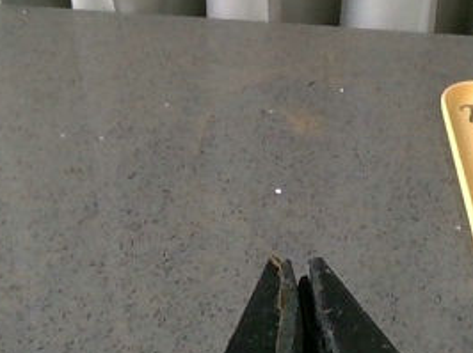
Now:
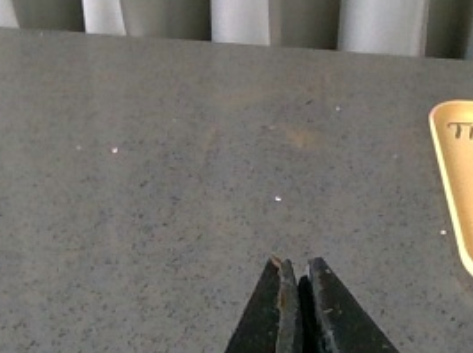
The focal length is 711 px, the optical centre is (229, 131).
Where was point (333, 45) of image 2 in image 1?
[336, 20]
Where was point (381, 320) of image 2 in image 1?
[392, 328]
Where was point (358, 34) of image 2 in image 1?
[362, 9]
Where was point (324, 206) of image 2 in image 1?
[328, 199]
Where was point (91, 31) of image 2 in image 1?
[78, 6]
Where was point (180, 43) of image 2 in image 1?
[173, 20]
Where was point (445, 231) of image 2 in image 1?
[460, 226]
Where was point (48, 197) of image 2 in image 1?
[29, 191]
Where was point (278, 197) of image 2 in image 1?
[278, 189]
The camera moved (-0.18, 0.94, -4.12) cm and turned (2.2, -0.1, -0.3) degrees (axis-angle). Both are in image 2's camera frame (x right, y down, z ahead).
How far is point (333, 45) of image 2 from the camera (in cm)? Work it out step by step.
Match in image 1: (336, 20)
Lens distortion: small
With the camera's turn undone = (336, 20) rotated by (-2.2, 0.1, 0.3) degrees = (337, 48)
Disparity in x = 337 - 333 = 4 px, too small to triangulate
Estimated depth ≈ 75.5 cm
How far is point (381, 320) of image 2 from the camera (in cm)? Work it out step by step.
Match in image 1: (392, 328)
Lens distortion: small
With the camera's turn undone = (392, 328) rotated by (-2.2, 0.1, 0.3) degrees = (394, 359)
Disparity in y = 359 - 320 = 39 px
Pixels from centre = 359 - 131 = 228 px
Depth = (focal length × move down - pixels from centre × move ahead) / disparity = (711 × 0.94 - 228 × (-4.12)) / 39 = (668.34 - (-939.36)) / 39 = 1607.7 / 39 = 41.2 cm
